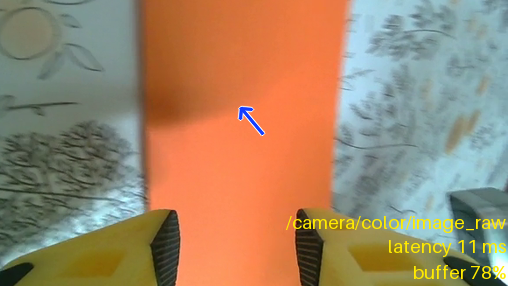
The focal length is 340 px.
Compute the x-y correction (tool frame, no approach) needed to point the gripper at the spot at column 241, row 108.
Right 0.2 cm, then up 1.5 cm.
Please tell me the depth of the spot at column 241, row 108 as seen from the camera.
Roughly 12.4 cm.
